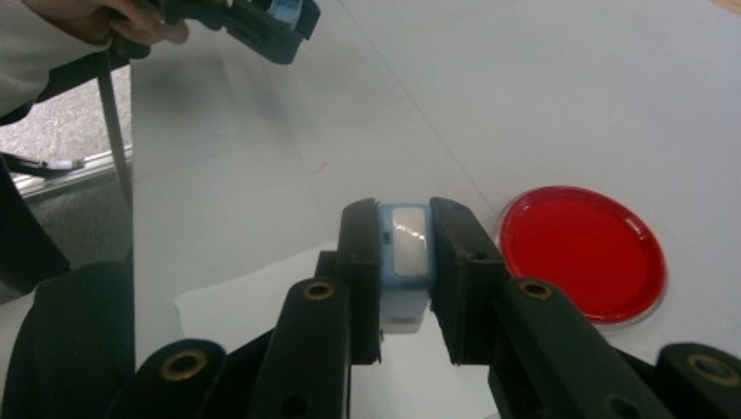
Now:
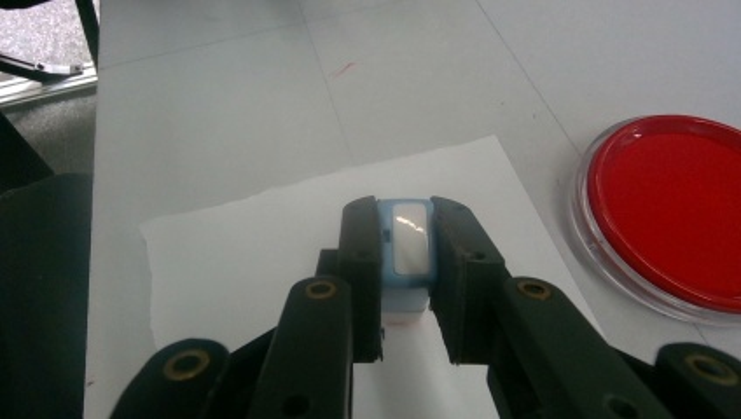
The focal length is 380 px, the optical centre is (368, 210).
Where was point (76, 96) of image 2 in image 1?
[76, 188]
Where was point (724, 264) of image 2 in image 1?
[596, 289]
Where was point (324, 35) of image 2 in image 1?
[305, 142]
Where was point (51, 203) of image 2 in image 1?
[84, 289]
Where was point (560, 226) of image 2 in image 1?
hidden
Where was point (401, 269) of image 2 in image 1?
moved
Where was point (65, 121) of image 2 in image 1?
[65, 212]
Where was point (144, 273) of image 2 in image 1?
[178, 335]
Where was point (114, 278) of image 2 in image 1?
[155, 341]
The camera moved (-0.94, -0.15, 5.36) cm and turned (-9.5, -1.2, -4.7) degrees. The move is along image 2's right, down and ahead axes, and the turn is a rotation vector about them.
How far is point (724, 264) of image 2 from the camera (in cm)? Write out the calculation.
Match in image 1: (596, 289)
Lens distortion: small
Corrected for the turn = (596, 289) rotated by (9.5, 1.2, 4.7) degrees = (597, 244)
Shift in x = 597 - 724 = -127 px
Pixels from centre = 597 - 368 = 229 px
Depth = (focal length * move right - pixels from centre * move ahead) / shift = (380 * (-0.94) - 229 * 5.36) / (-127) = (-357.2 - 1227.44) / (-127) = -1584.64 / (-127) = 12.5 cm
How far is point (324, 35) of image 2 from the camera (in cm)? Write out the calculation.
Match in image 1: (305, 142)
Lens distortion: small
Corrected for the turn = (305, 142) rotated by (9.5, 1.2, 4.7) degrees = (319, 70)
Shift in y = 70 - 35 = 35 px
Pixels from centre = 70 - 210 = -140 px
Depth = (focal length * move down - pixels from centre * move ahead) / shift = (380 * (-0.15) - (-140) * 5.36) / 35 = (-57 - (-750.4)) / 35 = 693.4 / 35 = 19.8 cm
